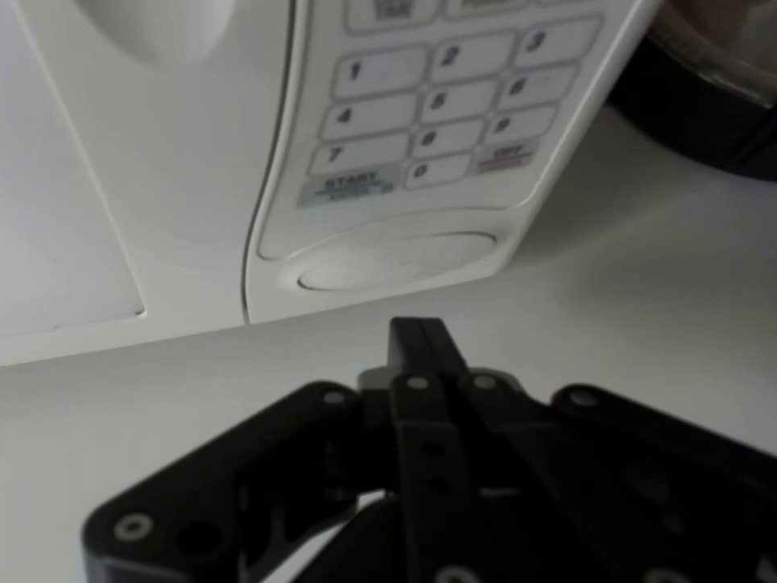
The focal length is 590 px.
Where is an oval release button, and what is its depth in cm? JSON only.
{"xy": [401, 260], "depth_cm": 18.3}
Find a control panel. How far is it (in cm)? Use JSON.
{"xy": [423, 138], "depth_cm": 14.0}
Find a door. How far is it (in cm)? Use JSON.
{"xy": [165, 186], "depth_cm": 13.4}
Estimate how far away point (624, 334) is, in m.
0.23
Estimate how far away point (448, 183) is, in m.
0.16
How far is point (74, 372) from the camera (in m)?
0.22
